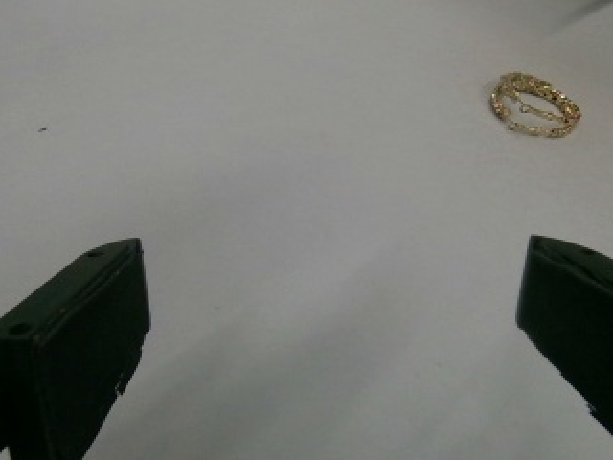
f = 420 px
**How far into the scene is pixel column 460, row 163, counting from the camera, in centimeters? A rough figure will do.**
about 19 centimeters

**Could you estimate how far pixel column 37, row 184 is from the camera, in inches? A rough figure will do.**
about 6 inches

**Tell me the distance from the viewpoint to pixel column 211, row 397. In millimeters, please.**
about 119 millimeters

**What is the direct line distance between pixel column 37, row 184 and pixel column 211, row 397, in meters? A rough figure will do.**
about 0.11 meters

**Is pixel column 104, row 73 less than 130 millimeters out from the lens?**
no

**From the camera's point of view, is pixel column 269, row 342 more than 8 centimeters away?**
yes

